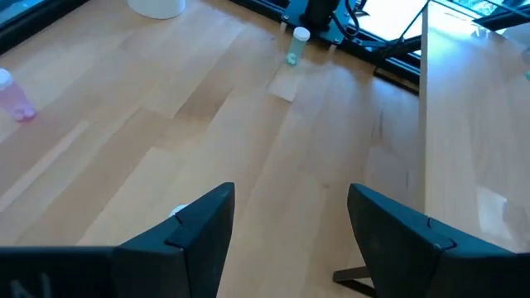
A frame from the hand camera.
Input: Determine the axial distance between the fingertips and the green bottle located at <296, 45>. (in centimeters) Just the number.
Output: 39.0
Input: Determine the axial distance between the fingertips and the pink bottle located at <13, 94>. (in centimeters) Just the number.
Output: 19.6
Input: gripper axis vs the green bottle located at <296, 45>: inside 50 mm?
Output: no
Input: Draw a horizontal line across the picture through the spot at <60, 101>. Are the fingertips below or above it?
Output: below
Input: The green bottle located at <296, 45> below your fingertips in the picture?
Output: no
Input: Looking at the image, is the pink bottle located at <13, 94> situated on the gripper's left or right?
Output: left
